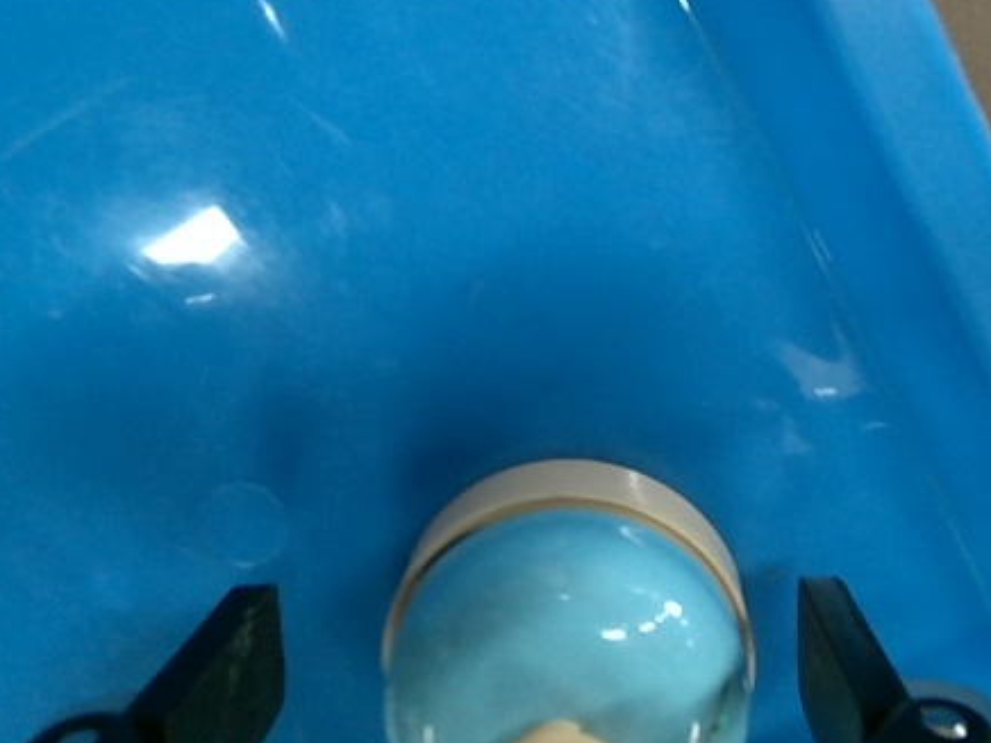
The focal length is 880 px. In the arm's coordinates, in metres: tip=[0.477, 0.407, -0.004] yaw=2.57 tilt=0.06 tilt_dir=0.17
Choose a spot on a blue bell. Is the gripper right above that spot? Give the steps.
Blue bell: pixel (569, 630)
Spot straight below the gripper: (540, 598)
Error right in the image ≈ 0.008 m
Error up in the image ≈ 0.016 m (measured parallel to the ground, though from here the point appears below the landing spot)
Image right, in the arm's axes = (cos(yaw), sin(yaw)) = (cos(2.57), sin(2.57)) = (-0.841, 0.541)
Image up, in the arm's axes = (-sin(yaw), cos(yaw)) = (-0.541, -0.841)
Move = error right * image right + error up * image up = 0.008 * (-0.841, 0.541) + 0.016 * (-0.541, -0.841) = (-0.015, -0.009) m
New position = tip + move = (0.477, 0.407) + (-0.015, -0.009) = (0.462, 0.398) m
Length of the move = sqrt((-0.015)^2 + (-0.009)^2) = 0.017 m
Lined up (within 0.02 m)? 0.017 < 0.02, so yes
